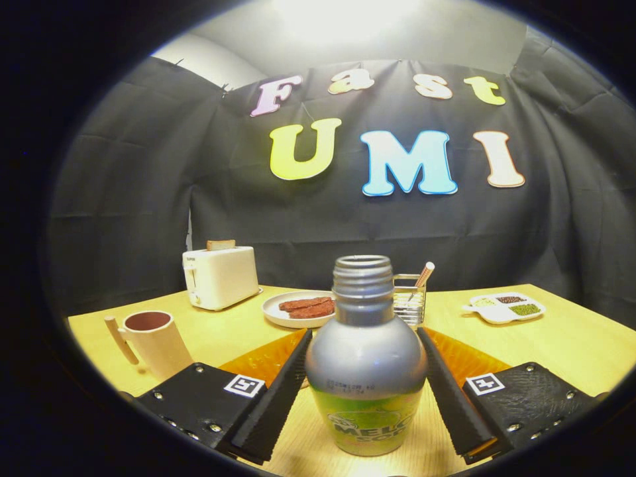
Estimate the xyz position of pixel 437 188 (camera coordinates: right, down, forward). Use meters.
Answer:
(0.390, -0.200, 0.630)

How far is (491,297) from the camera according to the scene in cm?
38.1

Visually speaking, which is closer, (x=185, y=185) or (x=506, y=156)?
(x=506, y=156)

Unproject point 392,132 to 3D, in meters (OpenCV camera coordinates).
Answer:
(0.257, -0.468, 0.695)

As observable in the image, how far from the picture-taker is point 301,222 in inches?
31.43

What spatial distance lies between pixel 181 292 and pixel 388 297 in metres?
0.742

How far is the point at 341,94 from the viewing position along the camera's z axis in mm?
792

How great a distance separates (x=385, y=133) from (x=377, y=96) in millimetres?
260

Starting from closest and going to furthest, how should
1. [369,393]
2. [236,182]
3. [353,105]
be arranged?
[369,393], [353,105], [236,182]

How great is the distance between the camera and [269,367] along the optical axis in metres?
0.093

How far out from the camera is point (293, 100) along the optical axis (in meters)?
0.888

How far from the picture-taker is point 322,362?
92 mm

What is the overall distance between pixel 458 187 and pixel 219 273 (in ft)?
2.549

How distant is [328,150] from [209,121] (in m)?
0.971

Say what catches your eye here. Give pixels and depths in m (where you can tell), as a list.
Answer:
- bench (571, 344)
- clear holder (411, 301)
- white toaster (220, 276): 0.488 m
- white divided dish (505, 308): 0.303 m
- white plate (273, 309): 0.456 m
- bottle (366, 358): 0.083 m

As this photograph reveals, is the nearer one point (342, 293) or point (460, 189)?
point (342, 293)

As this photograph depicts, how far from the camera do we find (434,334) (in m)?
0.117

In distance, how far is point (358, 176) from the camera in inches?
28.70
